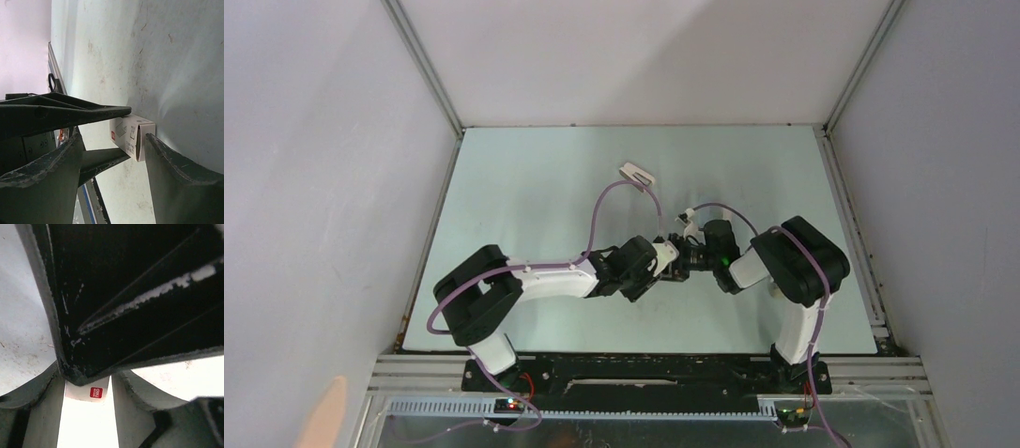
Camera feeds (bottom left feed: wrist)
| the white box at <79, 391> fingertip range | 0.02 m |
